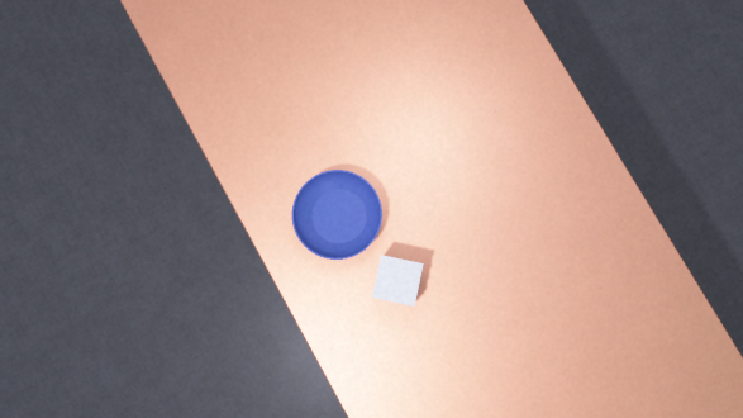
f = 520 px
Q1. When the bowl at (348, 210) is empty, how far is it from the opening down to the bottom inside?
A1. 2.7 centimetres

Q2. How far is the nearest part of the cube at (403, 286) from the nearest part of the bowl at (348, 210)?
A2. 2.3 centimetres

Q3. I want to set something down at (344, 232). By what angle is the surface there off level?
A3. 0°

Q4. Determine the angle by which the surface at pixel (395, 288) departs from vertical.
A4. 90°

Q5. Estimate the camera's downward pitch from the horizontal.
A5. 82°

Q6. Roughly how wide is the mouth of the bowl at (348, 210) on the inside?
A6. 12.7 centimetres

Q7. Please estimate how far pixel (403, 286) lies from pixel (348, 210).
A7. 14.8 centimetres

